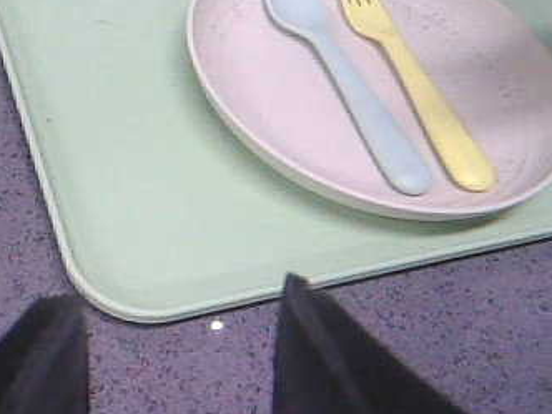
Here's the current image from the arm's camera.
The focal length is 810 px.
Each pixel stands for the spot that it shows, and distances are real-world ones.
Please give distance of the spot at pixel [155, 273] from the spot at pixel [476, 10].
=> approx. 0.254 meters
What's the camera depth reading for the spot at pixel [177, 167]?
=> approx. 0.369 meters
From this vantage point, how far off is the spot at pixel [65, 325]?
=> approx. 0.104 meters
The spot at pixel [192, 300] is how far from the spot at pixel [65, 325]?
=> approx. 0.224 meters
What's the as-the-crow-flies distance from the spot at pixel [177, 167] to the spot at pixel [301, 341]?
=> approx. 0.269 meters
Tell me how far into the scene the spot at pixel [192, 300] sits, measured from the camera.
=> approx. 0.327 meters
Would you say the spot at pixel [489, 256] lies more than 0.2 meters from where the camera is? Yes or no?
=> yes
